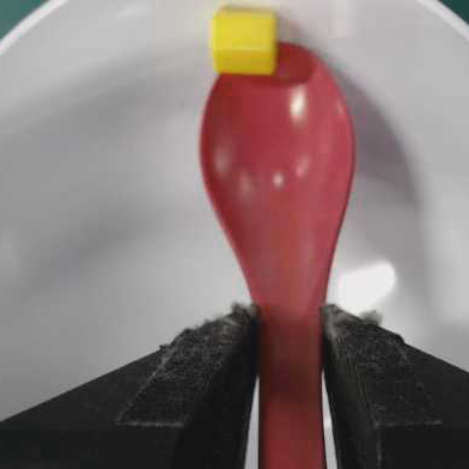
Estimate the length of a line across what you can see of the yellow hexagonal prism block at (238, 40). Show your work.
Physical size ≈ 1.6 cm
Edges: (209, 40), (278, 40)
Size in the image = 278 - 209 = 69 px
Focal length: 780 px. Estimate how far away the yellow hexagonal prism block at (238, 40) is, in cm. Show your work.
Distance = focal length × physical size / size in the image = 780 × 1.6 / 69 = 18.1 cm
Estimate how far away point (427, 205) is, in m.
0.205
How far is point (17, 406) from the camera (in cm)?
19.8
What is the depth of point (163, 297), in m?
0.232
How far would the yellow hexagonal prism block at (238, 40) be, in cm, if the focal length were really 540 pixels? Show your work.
Distance = focal length × physical size / size in the image = 540 × 1.6 / 69 = 12.5 cm
